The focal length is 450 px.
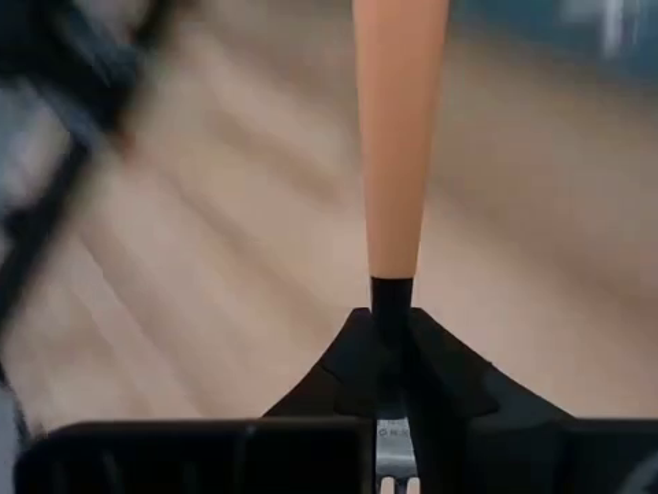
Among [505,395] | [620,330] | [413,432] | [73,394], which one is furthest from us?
[73,394]

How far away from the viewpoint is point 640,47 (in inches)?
9.77

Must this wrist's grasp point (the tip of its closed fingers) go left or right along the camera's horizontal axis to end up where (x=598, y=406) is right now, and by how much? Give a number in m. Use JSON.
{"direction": "right", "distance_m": 0.130}

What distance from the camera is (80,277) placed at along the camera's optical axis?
0.509 metres

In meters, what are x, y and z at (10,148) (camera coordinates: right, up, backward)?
(-0.455, 0.140, -0.655)

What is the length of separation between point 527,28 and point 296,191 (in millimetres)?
202

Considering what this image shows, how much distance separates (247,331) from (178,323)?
0.083 metres

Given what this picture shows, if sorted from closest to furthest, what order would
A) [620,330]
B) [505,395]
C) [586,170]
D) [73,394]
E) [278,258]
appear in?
[505,395] → [620,330] → [586,170] → [278,258] → [73,394]

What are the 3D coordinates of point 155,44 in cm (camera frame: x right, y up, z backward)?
(-19.6, 22.9, -51.2)

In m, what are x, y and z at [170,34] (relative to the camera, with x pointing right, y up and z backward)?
(-0.174, 0.234, -0.499)

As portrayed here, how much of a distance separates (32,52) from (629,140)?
536 millimetres

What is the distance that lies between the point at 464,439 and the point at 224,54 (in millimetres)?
458

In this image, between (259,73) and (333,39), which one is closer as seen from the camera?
(333,39)

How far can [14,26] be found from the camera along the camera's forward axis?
44.1 centimetres

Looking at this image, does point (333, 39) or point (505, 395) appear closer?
point (505, 395)

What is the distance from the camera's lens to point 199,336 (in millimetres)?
396

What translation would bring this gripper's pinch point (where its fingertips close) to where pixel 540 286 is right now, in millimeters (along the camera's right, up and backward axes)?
(110, -4, -148)

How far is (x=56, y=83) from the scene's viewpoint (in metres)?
0.487

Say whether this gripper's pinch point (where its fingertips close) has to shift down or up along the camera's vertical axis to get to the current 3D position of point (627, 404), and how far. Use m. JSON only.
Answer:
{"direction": "down", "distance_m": 0.064}

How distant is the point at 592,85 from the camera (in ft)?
0.854

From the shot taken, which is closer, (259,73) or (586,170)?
(586,170)

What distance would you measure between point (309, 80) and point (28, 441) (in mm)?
495

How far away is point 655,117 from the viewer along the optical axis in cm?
24.0

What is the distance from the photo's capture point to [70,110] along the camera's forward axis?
517 millimetres

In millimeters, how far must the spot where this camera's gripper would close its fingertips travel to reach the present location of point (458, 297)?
186

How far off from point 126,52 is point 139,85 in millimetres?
35

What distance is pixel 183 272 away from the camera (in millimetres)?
422
